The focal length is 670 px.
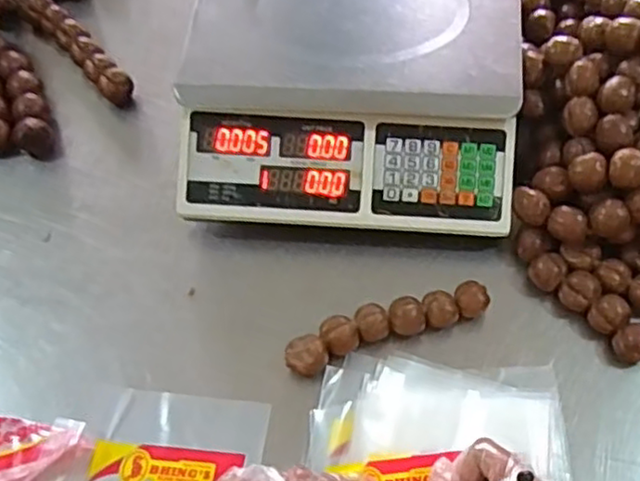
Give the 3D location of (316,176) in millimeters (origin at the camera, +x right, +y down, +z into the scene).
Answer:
(-1, -60, 657)

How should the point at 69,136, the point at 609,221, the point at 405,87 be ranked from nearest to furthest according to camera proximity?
1. the point at 609,221
2. the point at 405,87
3. the point at 69,136

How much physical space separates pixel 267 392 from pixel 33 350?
0.218 meters

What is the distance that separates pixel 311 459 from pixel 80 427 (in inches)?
7.73

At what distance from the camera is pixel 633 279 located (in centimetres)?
59.2

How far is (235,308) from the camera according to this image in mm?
652

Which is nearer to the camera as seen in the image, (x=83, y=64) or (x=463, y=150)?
(x=463, y=150)

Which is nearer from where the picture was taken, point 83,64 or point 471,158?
point 471,158

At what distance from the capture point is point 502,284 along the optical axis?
641 mm

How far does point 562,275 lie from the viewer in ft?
1.973

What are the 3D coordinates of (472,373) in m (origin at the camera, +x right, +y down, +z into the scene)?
(0.137, 0.120, 0.584)

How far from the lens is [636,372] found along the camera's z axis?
1.888 ft

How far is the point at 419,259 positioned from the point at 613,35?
0.283 m

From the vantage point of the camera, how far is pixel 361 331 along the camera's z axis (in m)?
0.600

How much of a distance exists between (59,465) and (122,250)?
0.218 meters

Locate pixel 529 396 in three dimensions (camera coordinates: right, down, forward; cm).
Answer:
(18.4, 13.7, 56.6)

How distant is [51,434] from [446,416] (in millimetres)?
338

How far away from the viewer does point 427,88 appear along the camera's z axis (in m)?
0.633

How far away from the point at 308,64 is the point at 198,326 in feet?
0.882

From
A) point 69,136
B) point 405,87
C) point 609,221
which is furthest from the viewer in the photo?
point 69,136

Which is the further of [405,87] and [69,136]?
[69,136]

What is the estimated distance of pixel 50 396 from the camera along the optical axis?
622mm

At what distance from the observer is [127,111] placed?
2.653 feet
